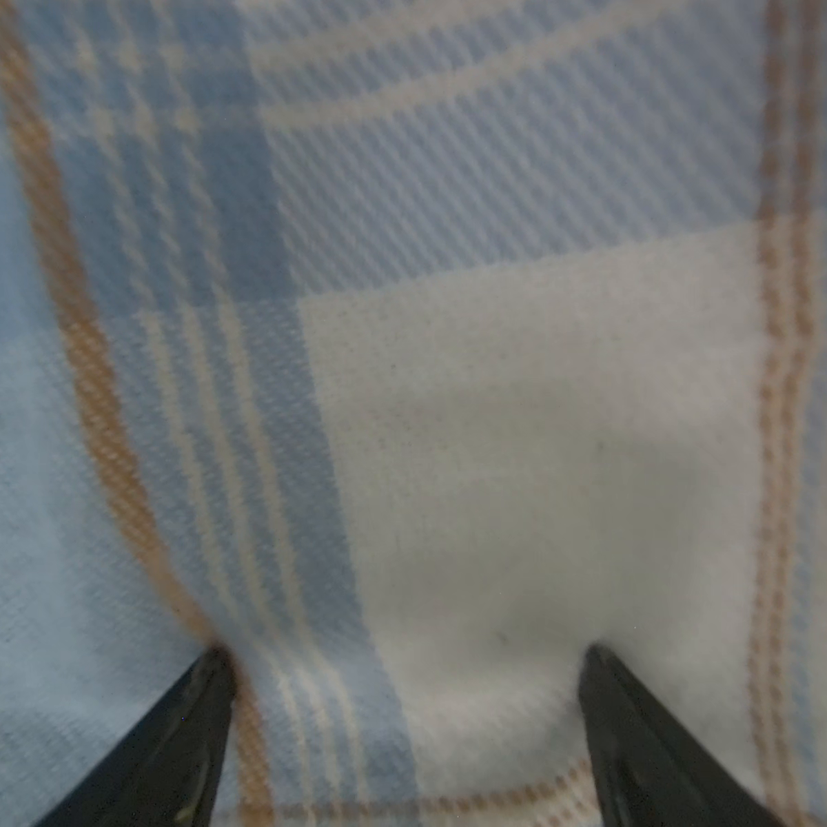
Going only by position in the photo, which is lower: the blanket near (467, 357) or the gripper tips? the gripper tips
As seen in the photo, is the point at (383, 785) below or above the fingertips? below
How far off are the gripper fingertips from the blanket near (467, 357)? 0.063 m
